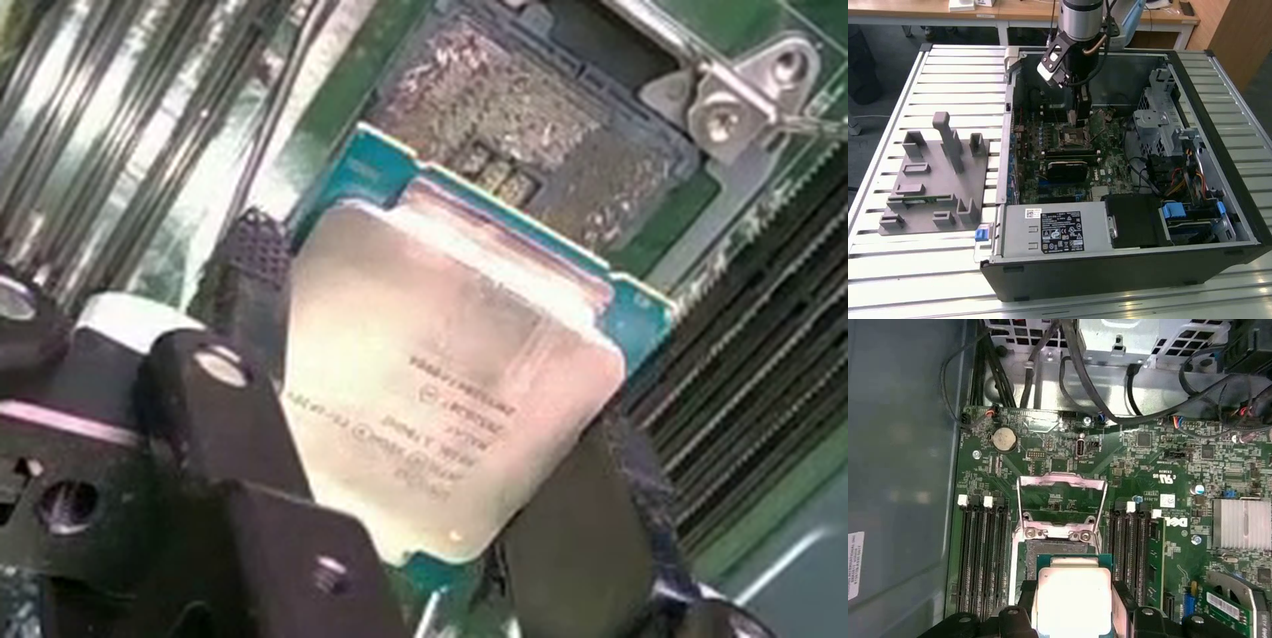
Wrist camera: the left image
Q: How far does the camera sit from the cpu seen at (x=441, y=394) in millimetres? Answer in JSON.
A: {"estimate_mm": 150}
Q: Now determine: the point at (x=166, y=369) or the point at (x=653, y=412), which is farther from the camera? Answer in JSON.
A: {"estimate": "point at (x=653, y=412)"}
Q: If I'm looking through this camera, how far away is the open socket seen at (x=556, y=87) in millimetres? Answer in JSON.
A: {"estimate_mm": 204}
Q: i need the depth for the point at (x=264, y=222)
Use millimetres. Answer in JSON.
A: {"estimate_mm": 144}
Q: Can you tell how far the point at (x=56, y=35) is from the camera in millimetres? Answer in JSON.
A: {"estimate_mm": 198}
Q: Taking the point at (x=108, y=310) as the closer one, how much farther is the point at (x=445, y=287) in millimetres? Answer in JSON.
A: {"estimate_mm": 23}
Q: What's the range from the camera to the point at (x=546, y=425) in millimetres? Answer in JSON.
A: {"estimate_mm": 153}
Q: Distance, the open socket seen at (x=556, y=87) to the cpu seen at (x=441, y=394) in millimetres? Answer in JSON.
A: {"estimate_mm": 74}
